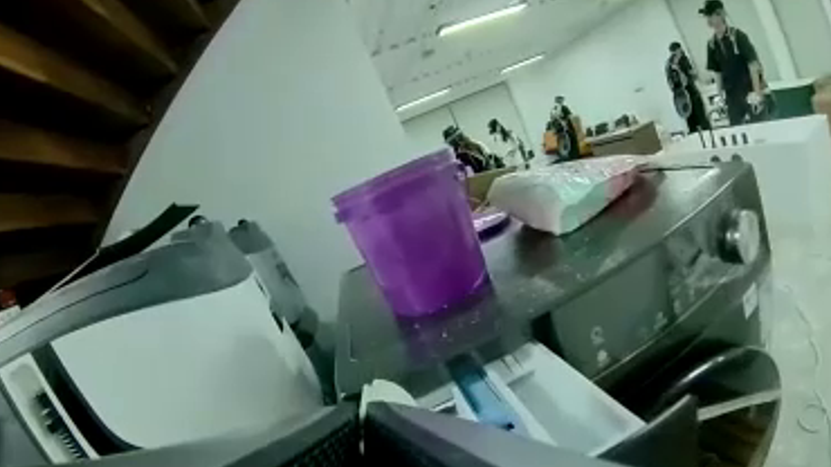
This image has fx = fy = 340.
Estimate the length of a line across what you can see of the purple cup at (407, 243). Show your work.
Actual size ≈ 13.0 cm
Edge pixels: (368, 261), (470, 216)
Size in pixels = √((470 − 368)² + (261 − 216)²) = 111 px
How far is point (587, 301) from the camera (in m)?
0.28
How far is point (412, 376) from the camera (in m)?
0.29
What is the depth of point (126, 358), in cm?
38.0
